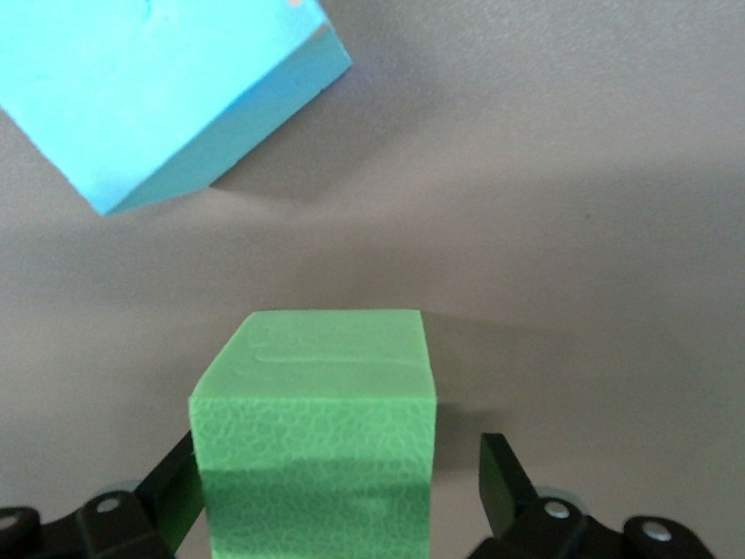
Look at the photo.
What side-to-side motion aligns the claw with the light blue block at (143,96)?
About 3.3 centimeters to the left, I think.
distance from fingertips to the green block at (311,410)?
About 6.9 centimeters.
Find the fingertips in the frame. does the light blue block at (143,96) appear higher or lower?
The light blue block at (143,96) is higher in the frame.
